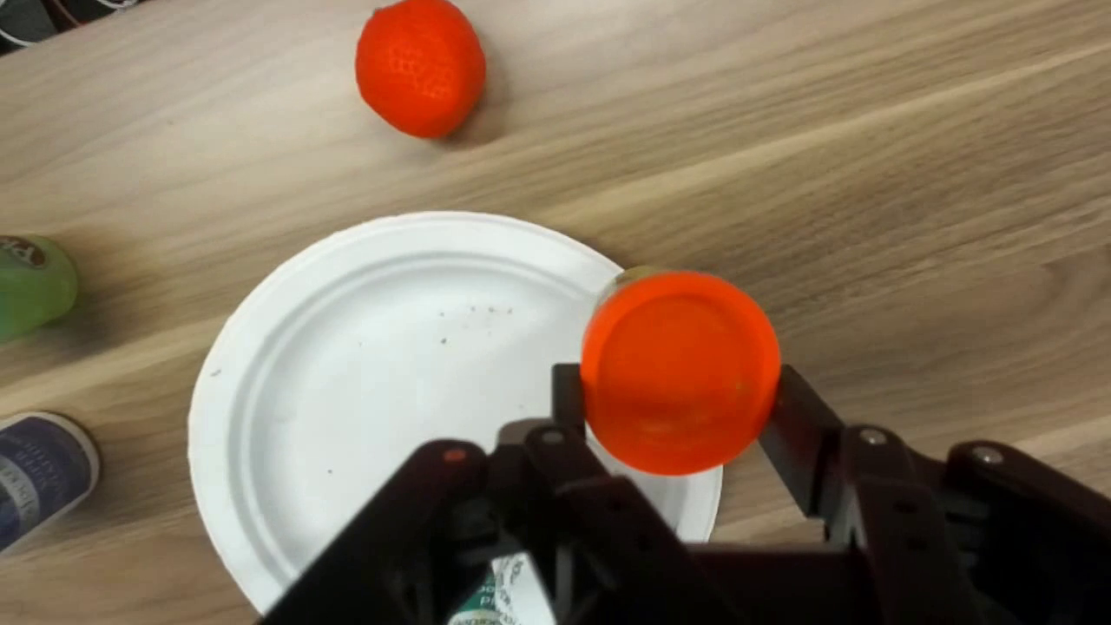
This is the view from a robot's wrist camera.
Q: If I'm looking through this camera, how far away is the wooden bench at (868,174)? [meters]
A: 0.253
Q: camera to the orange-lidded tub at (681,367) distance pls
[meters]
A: 0.159
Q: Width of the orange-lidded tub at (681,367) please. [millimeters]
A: 49
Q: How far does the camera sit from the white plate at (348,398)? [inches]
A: 10.8
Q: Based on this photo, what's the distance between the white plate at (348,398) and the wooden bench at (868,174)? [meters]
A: 0.234
